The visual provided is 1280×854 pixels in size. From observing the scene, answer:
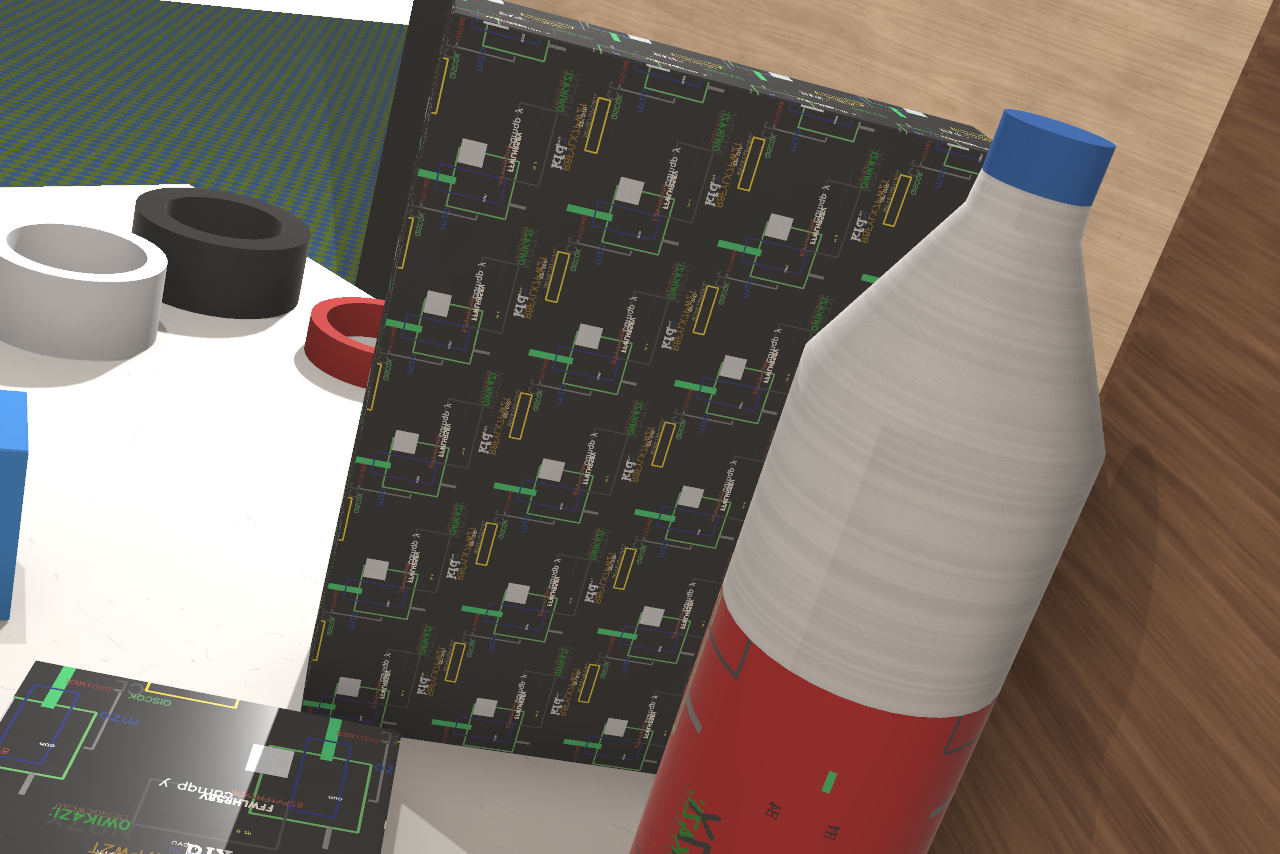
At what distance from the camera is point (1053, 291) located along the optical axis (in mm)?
359

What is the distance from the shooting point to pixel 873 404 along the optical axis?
0.360 m

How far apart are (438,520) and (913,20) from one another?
2.271 ft

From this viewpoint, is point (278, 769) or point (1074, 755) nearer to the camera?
point (1074, 755)

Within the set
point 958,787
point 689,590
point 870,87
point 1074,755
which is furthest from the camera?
point 870,87

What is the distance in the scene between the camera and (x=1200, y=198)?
374mm

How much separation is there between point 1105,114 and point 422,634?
26.30 inches

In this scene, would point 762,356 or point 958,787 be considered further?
point 762,356

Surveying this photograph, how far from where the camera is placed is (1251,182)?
1.166 feet

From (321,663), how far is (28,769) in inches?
4.58

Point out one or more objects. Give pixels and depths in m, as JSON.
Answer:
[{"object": "box", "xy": [593, 372], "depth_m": 0.504}]

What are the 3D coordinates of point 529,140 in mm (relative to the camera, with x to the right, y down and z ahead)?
(-37, -95, 465)

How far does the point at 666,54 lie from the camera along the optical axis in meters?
0.489

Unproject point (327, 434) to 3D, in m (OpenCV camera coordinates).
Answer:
(-0.176, 0.004, 0.786)

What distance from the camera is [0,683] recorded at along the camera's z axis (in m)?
0.527

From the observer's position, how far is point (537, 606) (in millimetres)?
543

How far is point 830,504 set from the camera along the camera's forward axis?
14.62 inches

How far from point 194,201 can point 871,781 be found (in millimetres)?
708
